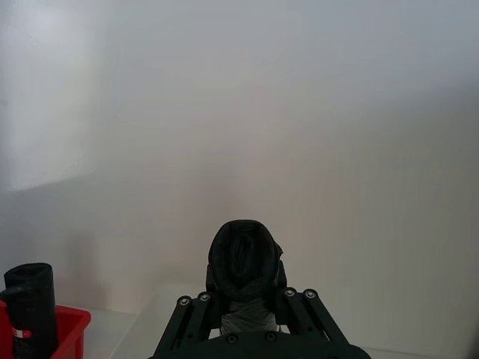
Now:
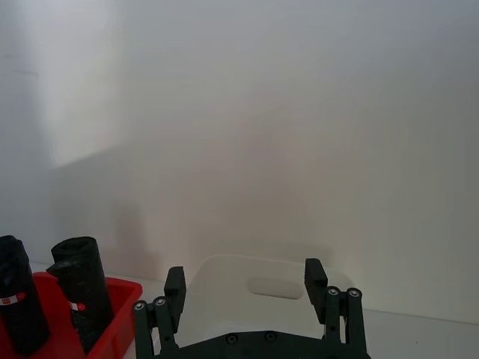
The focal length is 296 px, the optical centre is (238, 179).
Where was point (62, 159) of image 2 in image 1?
[21, 185]
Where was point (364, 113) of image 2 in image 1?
[302, 167]
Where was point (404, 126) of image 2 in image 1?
[333, 180]
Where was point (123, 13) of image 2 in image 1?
[102, 62]
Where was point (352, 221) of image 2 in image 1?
[291, 257]
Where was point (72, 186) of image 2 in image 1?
[27, 212]
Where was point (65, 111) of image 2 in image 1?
[31, 140]
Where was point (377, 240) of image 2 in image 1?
[311, 275]
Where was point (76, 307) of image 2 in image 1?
[21, 335]
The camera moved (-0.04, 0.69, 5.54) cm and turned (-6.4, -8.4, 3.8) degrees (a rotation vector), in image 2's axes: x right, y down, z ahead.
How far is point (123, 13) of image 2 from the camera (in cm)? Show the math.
In image 1: (102, 62)
Lens distortion: small
Without the rotation = (102, 62) rotated by (6.4, 8.4, -3.8) degrees = (138, 38)
Shift in y = 38 - 13 = 25 px
Pixels from centre = 38 - 179 = -141 px
Depth = (focal length * move down - pixels from centre * move ahead) / shift = (296 * 0.69 - (-141) * 5.54) / 25 = (204.24 - (-781.14)) / 25 = 985.38 / 25 = 39.4 cm
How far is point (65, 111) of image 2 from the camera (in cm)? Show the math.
In image 1: (31, 140)
Lens distortion: small
Without the rotation = (31, 140) rotated by (6.4, 8.4, -3.8) degrees = (84, 122)
Shift in x = 84 - 65 = 19 px
Pixels from centre = 84 - 238 = -154 px
Depth = (focal length * move right - pixels from centre * move ahead) / shift = (296 * (-0.04) - (-154) * 5.54) / 19 = (-11.84 - (-853.16)) / 19 = 841.32 / 19 = 44.3 cm
